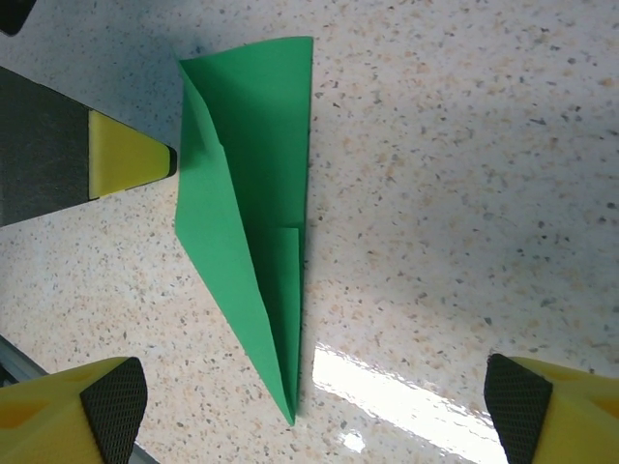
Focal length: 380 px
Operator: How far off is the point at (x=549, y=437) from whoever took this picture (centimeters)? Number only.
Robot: 7.0
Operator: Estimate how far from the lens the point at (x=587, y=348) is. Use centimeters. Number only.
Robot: 12.7
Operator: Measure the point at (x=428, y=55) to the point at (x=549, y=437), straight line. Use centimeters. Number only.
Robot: 14.5
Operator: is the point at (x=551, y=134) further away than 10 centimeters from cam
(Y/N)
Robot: Y
